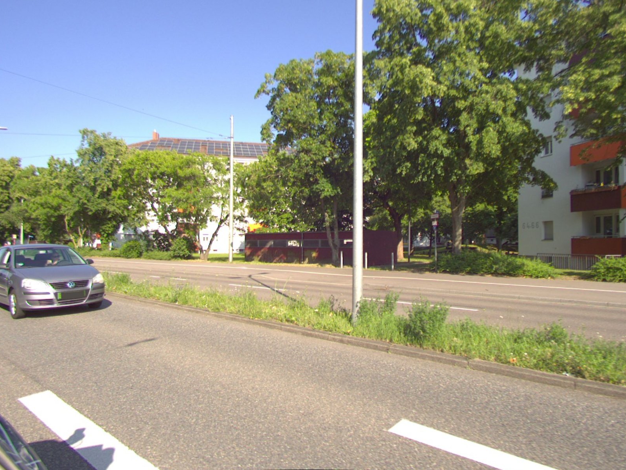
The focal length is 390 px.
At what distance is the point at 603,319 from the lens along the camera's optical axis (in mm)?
7613

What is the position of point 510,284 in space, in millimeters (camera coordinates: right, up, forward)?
(6705, -1625, 13300)

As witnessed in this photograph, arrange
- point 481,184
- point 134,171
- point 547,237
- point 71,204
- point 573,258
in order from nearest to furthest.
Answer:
point 481,184, point 573,258, point 547,237, point 134,171, point 71,204

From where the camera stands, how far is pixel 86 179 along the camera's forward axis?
128ft

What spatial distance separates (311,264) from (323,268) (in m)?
3.62

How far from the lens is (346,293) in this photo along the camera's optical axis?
11764 mm

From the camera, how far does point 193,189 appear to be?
95.0 ft

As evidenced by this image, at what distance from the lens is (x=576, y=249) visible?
74.4ft

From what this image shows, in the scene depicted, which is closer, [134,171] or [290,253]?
[290,253]

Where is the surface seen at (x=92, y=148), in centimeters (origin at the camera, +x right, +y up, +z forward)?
(-2287, 870, 4040)

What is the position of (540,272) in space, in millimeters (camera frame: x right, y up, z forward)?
(8783, -1384, 15088)

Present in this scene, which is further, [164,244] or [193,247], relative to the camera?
[164,244]

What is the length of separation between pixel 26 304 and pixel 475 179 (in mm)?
18745

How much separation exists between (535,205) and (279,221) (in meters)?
25.4

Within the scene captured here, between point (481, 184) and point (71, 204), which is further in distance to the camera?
point (71, 204)

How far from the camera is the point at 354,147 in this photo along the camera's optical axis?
245 inches

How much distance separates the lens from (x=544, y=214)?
998 inches

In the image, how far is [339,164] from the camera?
22985mm

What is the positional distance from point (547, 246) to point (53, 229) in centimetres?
5610

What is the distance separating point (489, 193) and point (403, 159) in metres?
4.98

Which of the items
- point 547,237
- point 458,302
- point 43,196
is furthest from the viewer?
point 43,196

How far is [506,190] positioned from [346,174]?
8.59 metres

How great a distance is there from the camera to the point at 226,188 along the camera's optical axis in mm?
30827
